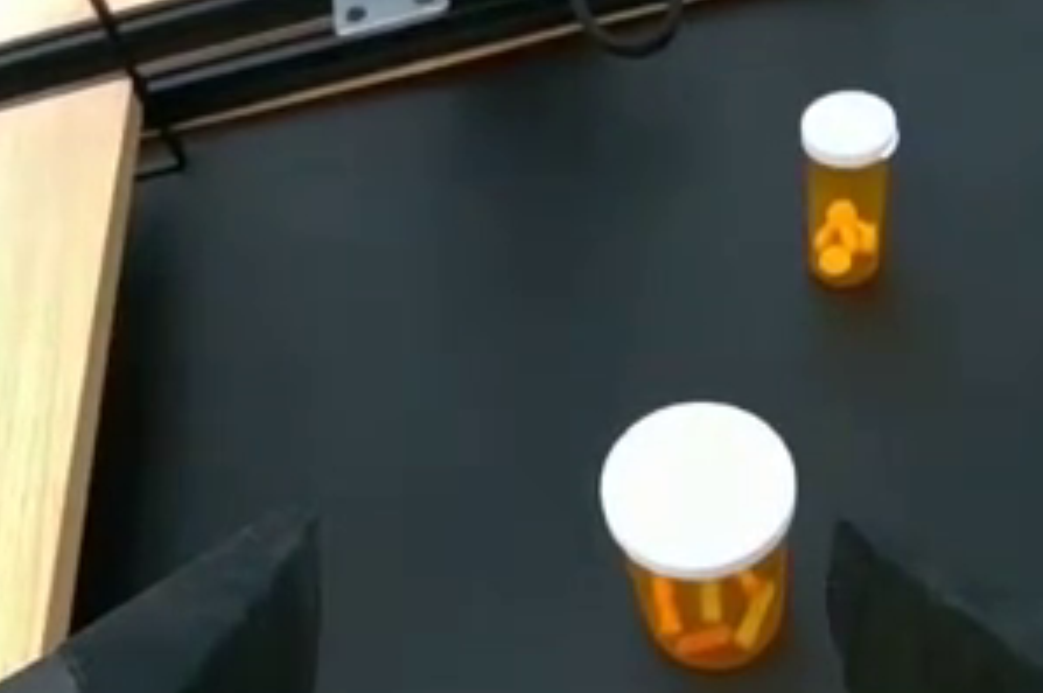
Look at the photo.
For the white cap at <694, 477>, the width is 0.044 meters.
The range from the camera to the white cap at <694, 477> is 0.265 meters.
